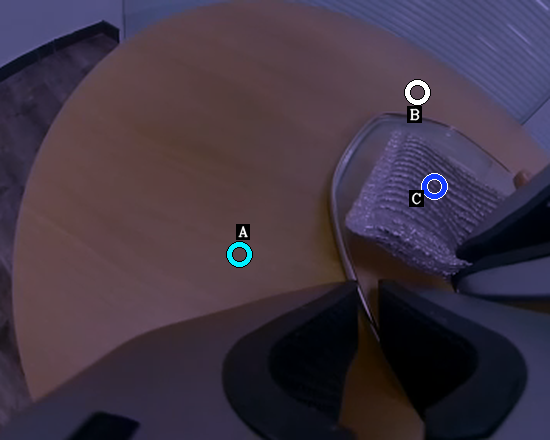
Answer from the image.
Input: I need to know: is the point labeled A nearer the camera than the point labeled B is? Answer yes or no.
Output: Yes
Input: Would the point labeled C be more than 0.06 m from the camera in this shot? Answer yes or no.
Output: Yes
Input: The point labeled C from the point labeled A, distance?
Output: They're about 0.11 m apart.
